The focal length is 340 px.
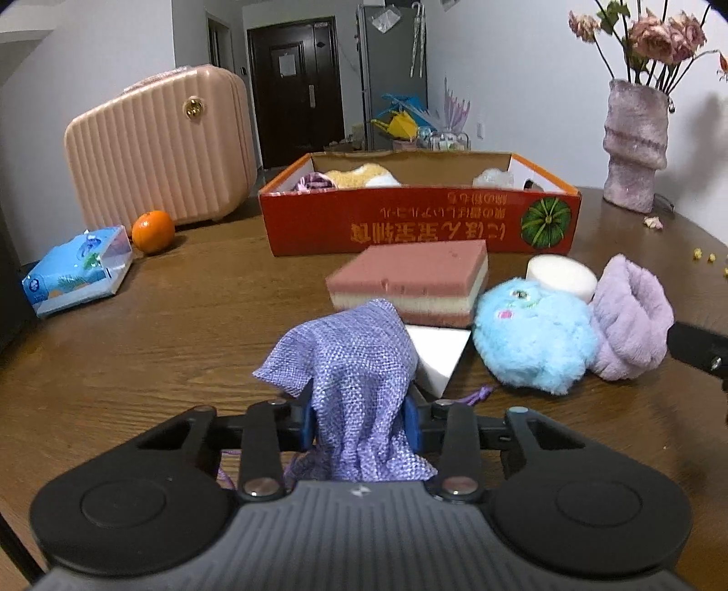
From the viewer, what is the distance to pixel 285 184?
0.38 m

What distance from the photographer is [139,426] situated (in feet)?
0.57

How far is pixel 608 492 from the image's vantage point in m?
0.05

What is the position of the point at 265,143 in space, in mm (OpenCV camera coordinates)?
(-1365, -2247, 4264)

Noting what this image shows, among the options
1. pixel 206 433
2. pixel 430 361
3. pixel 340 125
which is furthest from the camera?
pixel 340 125

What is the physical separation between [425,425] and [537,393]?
4.60 inches

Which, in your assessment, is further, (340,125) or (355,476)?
(340,125)

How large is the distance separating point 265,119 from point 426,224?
468.4cm

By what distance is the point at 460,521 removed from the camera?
0.05m

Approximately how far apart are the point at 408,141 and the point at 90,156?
2.33 metres

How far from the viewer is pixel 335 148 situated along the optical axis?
3886mm

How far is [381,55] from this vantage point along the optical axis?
231.7 cm

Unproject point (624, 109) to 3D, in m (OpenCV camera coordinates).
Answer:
(0.453, -0.336, 0.381)

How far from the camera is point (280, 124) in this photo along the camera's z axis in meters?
4.13

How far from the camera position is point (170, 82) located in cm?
33.3

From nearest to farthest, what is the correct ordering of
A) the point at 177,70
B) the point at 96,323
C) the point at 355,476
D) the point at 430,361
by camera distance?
1. the point at 355,476
2. the point at 430,361
3. the point at 96,323
4. the point at 177,70

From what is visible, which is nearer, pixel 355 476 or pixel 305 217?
pixel 355 476

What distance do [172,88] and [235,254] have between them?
0.26 meters

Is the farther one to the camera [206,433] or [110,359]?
[110,359]

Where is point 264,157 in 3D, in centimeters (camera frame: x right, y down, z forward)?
(-138.9, -208.3, 438.3)

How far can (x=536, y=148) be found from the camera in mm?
1129

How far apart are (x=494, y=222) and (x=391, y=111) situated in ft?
8.38

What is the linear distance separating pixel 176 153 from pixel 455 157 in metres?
0.41
